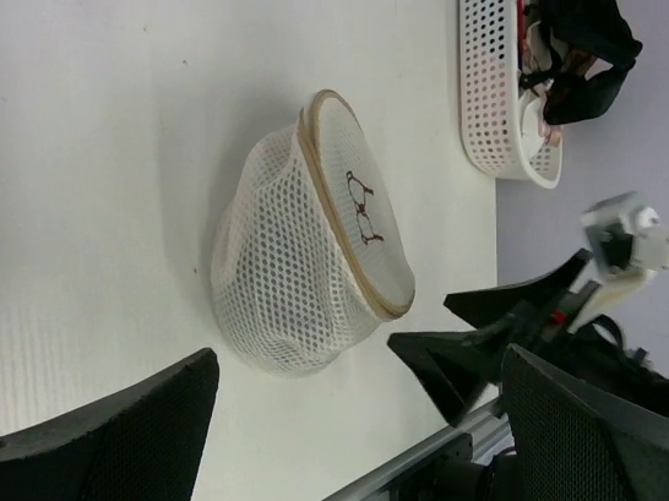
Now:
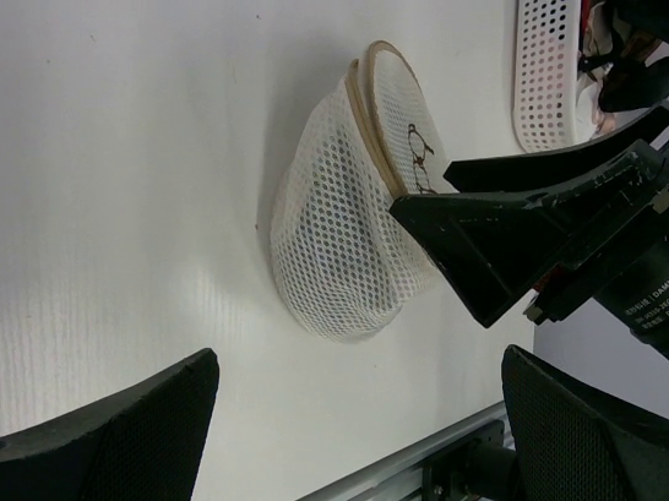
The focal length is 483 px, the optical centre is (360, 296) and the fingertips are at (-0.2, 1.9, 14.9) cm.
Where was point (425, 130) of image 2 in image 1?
[365, 171]
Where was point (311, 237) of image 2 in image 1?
[254, 285]
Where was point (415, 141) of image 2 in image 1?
[355, 188]
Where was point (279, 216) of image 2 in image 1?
[220, 260]
